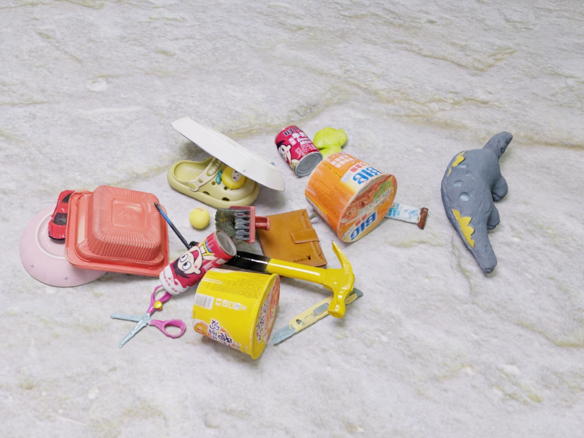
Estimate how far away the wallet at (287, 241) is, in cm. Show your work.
Opposite edges: (257, 237), (317, 237)
Physical span across the line of sight ≈ 11.3 cm
Span in pixels = 317 − 257 = 60 px
Focal length ≈ 560 px
Depth = focal length × physical span / span in pixels = 560 × 11.3 / 60 = 105.5 cm
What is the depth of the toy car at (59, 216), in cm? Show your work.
Opposite edges: (66, 190), (56, 241)
Physical span across the line of sight ≈ 9.5 cm
Span in pixels = √((66 − 56)² + (241 − 190)²) = 52 px
Depth = focal length × physical span / span in pixels = 560 × 9.5 / 52 = 102.3 cm
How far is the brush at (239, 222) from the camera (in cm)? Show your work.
Opposite edges: (215, 225), (270, 225)
Physical span across the line of sight ≈ 9.8 cm
Span in pixels = 270 − 215 = 55 px
Depth = focal length × physical span / span in pixels = 560 × 9.8 / 55 = 99.8 cm
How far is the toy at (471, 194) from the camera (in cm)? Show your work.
Opposite edges: (503, 131), (484, 272)
Physical span across the line of sight ≈ 28.0 cm
Span in pixels = √((503 − 484)² + (272 − 131)²) = 142 px
Depth = focal length × physical span / span in pixels = 560 × 28.0 / 142 = 110.4 cm
